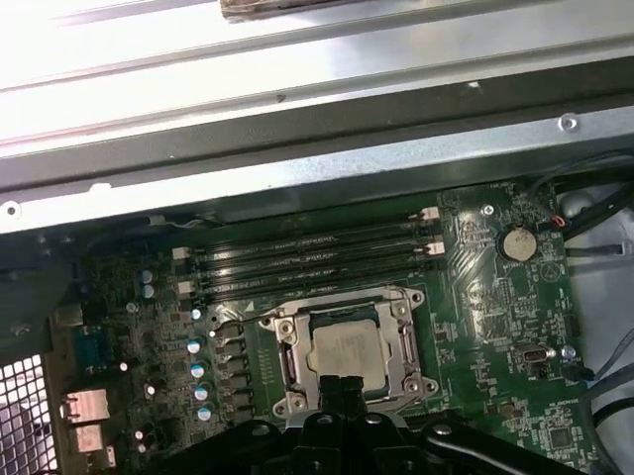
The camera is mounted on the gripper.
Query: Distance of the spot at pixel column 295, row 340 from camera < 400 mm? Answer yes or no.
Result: yes
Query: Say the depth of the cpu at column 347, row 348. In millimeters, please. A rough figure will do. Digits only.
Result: 234
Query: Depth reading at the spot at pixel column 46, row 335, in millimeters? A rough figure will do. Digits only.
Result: 213
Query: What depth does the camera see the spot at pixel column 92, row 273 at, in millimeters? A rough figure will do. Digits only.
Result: 245
